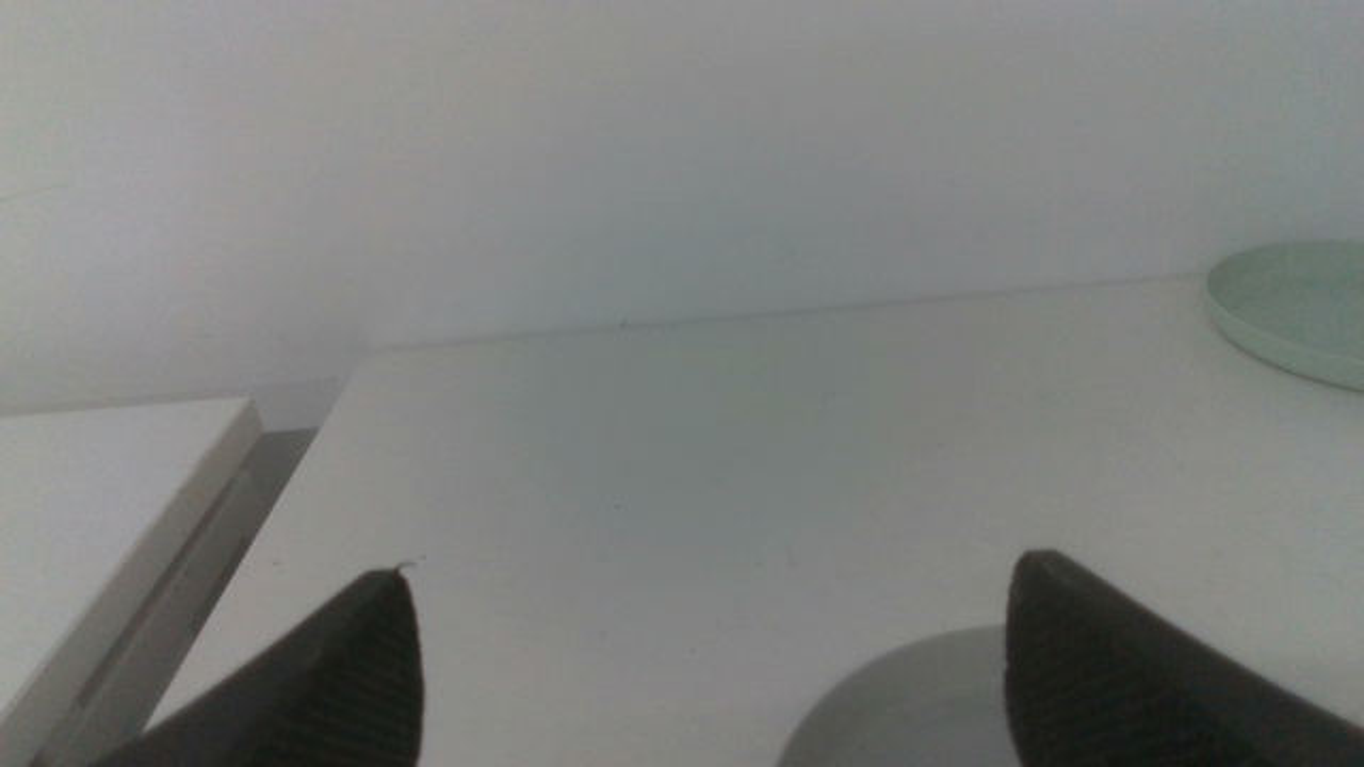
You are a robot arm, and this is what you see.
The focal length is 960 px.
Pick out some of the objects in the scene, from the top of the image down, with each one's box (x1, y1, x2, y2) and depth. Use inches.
light green plate: [1206, 241, 1364, 390], 23.4 in
gray round plate: [778, 626, 1019, 767], 13.5 in

